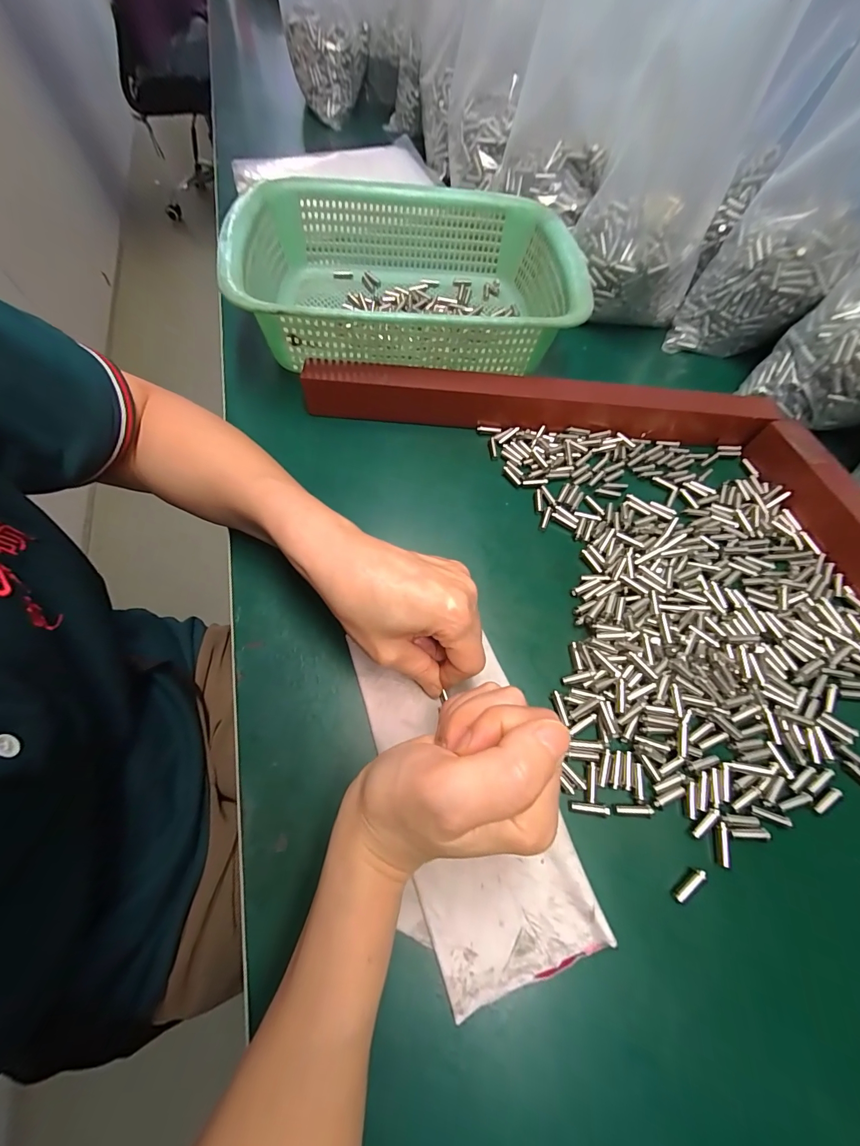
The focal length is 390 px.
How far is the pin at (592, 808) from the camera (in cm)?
22.0
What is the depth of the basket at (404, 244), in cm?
36.9
